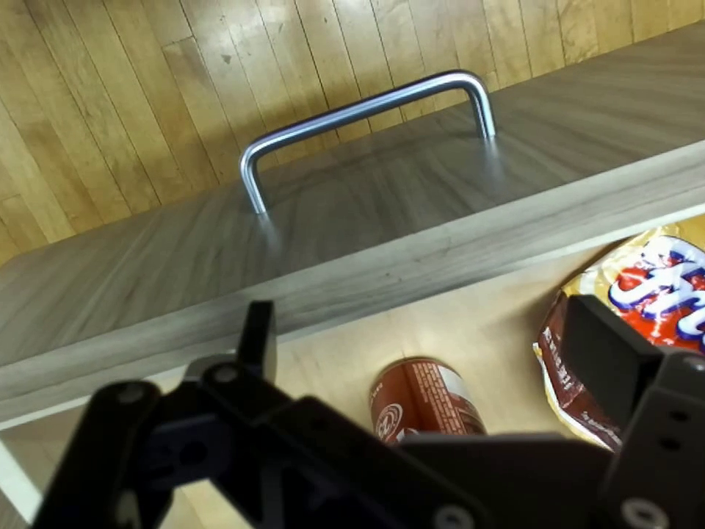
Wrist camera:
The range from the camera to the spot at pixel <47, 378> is 172 millimetres.
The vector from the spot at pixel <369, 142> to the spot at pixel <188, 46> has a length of 716 millimetres.
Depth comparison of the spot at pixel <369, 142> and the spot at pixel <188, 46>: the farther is the spot at pixel <188, 46>.
